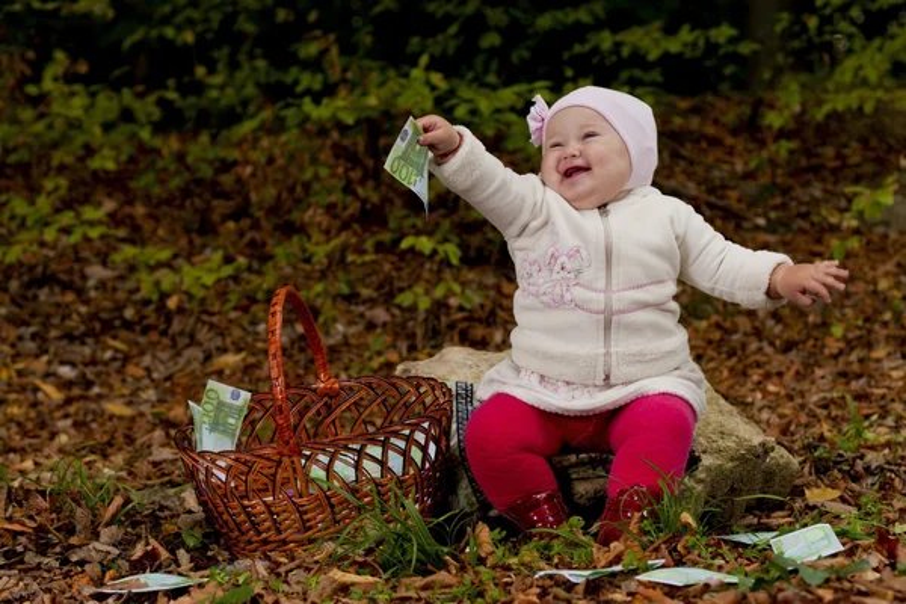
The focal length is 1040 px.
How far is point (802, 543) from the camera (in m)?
2.393
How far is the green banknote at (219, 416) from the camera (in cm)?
288.7
